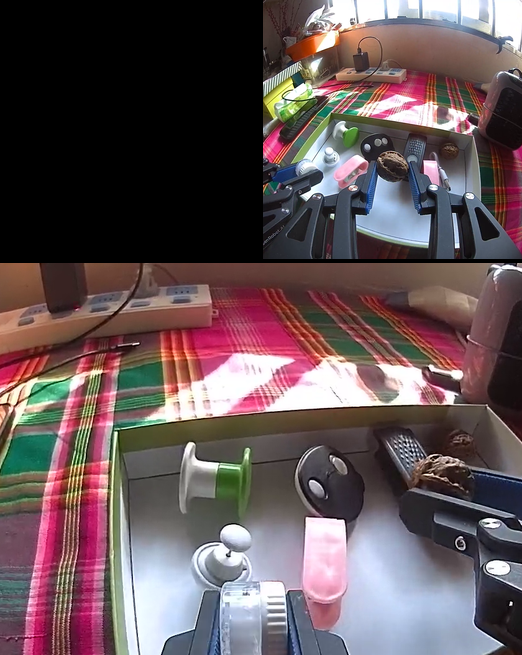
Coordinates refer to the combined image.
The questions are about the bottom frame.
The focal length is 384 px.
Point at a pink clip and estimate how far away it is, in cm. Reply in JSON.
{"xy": [323, 564], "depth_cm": 14.8}
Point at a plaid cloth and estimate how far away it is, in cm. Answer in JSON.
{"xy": [23, 579], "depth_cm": 16.1}
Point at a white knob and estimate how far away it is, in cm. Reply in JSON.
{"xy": [222, 558], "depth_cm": 15.1}
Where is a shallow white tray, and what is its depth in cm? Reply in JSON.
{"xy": [388, 616], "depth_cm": 16.0}
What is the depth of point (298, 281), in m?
0.467
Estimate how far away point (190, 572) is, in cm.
16.8
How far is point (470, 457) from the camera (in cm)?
21.5
